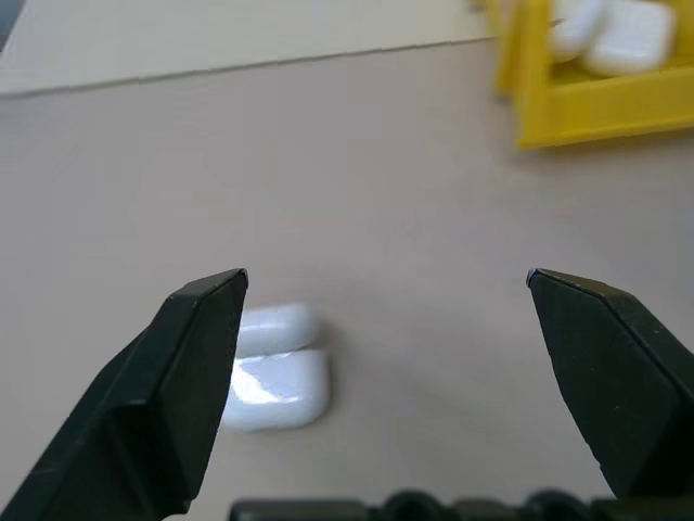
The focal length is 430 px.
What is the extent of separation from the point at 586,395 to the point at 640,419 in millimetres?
15

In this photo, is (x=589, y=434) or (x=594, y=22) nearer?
(x=589, y=434)

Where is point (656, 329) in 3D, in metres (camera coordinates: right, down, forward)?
(0.051, 0.011, 0.069)

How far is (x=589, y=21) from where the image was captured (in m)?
0.231

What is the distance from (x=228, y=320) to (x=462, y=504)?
56 millimetres

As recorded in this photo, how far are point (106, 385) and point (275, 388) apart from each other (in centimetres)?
12.4

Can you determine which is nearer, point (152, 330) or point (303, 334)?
point (152, 330)

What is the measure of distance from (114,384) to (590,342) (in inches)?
3.17

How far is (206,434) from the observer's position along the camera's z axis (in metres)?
0.074

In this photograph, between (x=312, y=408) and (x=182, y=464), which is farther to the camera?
(x=312, y=408)

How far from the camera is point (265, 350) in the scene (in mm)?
193

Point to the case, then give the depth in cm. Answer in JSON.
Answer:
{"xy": [271, 366], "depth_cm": 18.5}

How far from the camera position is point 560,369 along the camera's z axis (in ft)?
0.295

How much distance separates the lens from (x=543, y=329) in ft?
0.325

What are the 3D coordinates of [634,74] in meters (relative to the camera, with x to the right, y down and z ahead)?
(0.152, -0.100, 0.224)

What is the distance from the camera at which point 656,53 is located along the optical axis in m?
0.221

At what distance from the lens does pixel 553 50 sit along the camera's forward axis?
229 mm

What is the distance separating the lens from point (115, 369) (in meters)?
0.063
